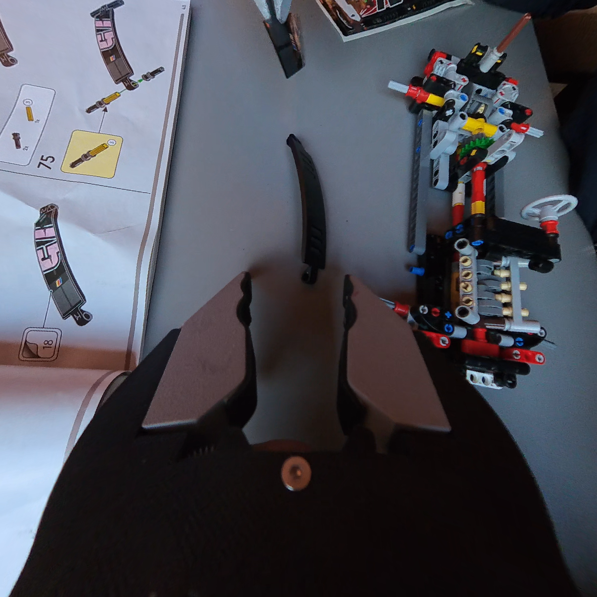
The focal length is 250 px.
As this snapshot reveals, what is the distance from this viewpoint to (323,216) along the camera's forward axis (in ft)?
0.54

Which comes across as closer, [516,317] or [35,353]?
[35,353]

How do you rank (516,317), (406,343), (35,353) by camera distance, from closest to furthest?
1. (406,343)
2. (35,353)
3. (516,317)

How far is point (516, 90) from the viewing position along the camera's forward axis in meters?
0.20

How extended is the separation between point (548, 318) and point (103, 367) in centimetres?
29.8

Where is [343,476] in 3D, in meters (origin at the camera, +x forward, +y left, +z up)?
(0.049, -0.009, -0.035)

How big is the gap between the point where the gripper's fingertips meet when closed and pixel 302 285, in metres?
0.01

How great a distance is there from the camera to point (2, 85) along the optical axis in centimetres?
14.4

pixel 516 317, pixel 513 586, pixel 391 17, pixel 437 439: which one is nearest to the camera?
pixel 513 586

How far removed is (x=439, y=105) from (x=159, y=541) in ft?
0.90

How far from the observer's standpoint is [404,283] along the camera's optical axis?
174 millimetres

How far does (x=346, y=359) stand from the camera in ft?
0.26

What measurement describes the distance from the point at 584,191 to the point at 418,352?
0.26 m

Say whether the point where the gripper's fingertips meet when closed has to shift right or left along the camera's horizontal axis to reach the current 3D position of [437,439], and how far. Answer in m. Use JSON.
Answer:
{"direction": "right", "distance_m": 0.033}

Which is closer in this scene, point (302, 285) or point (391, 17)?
point (302, 285)

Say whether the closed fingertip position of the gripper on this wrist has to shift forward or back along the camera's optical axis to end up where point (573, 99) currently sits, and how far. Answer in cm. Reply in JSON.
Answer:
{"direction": "forward", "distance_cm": 13.3}

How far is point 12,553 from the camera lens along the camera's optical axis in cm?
9.0

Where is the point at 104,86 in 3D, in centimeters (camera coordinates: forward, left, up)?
(15.6, 12.1, 13.2)

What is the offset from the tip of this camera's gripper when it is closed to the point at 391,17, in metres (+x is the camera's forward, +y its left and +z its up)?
(0.067, -0.081, 0.231)

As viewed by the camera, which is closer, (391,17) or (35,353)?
(35,353)

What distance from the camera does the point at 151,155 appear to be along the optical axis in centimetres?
15.3

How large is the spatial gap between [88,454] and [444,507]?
7.4 centimetres

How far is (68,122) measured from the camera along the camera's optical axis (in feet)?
0.48

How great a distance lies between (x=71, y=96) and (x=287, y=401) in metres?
0.22

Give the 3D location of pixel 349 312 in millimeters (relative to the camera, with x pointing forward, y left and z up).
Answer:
(108, -22, -6)

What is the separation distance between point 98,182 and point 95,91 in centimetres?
6.3

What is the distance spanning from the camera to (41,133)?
0.470ft
